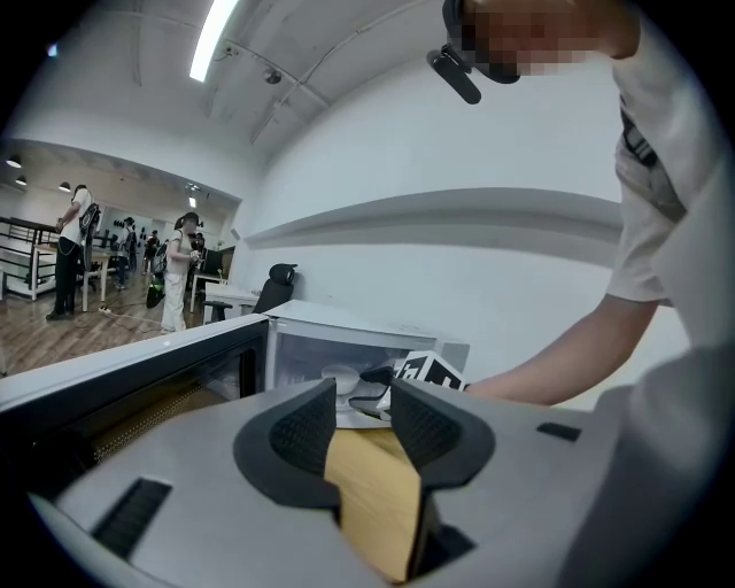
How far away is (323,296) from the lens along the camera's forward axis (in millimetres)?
1130

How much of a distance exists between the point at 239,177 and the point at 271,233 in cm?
157.8

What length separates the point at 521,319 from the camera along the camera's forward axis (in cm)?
49.2

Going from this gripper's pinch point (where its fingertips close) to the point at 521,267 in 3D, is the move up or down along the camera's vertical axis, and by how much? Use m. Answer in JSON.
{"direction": "up", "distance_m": 0.153}

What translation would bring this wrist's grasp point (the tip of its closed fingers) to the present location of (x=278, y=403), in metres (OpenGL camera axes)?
(-0.051, 0.001, 0.040)

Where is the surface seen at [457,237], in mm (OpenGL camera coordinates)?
(380, 242, -667)

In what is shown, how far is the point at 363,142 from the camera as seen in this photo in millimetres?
884

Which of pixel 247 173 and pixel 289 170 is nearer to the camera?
pixel 289 170

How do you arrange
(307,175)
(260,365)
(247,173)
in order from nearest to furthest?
(260,365) < (307,175) < (247,173)

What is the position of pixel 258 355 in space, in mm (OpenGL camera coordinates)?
(-182, -102, -252)

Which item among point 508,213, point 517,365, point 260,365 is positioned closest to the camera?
point 260,365

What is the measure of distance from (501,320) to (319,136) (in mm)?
2069

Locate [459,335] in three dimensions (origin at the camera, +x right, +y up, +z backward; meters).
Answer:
(0.360, -0.164, -0.622)

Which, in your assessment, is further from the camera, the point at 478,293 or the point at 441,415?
the point at 478,293

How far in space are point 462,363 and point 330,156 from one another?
1500mm

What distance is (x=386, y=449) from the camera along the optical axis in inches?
12.10

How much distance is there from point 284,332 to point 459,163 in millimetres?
797

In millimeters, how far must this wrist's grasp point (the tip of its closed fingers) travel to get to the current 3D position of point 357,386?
385

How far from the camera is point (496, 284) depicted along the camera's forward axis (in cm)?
56.1

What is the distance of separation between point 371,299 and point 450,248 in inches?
17.86

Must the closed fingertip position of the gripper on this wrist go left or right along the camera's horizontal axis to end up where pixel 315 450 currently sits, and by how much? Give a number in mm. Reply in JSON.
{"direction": "left", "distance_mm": 38}

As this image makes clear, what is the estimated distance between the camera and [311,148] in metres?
1.355

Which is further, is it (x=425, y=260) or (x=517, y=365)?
(x=425, y=260)

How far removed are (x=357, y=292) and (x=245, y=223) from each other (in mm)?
2656

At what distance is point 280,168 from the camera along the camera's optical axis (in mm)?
1823

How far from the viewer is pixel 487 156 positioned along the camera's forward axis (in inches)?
18.10

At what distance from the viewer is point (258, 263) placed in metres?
2.034
